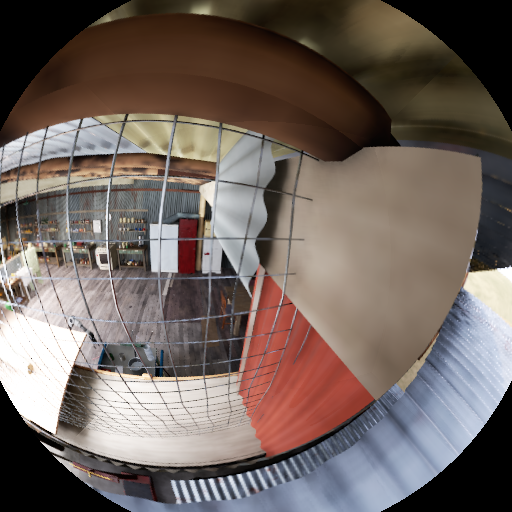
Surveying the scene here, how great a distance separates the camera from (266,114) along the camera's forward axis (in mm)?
98

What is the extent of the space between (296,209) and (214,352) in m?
3.50

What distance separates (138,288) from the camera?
4.32 metres

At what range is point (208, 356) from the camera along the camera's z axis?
2.84 m

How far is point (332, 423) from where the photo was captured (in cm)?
19.0

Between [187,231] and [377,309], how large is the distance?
19.246 ft

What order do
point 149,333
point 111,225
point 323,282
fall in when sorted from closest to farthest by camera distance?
point 323,282 < point 149,333 < point 111,225

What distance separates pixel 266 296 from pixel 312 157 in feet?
1.33

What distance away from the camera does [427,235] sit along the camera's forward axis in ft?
0.24

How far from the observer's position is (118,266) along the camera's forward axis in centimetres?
516.6

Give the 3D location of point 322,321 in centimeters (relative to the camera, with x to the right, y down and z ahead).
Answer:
(7.4, 7.3, 17.2)

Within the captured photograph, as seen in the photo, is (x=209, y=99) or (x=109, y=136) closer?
(x=209, y=99)

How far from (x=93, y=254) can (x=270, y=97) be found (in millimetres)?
8051

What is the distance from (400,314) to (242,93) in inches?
7.59

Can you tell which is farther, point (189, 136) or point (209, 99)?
point (189, 136)

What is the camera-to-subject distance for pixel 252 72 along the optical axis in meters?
0.06

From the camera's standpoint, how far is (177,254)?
5631 mm

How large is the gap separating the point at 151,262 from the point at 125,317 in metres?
2.61

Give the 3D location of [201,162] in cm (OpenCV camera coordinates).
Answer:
(-27.9, -47.9, 75.9)

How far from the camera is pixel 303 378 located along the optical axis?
0.29m

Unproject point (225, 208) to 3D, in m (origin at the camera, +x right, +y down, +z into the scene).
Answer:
(-0.104, -0.162, 0.563)

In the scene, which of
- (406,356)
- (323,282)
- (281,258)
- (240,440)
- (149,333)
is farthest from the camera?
(149,333)
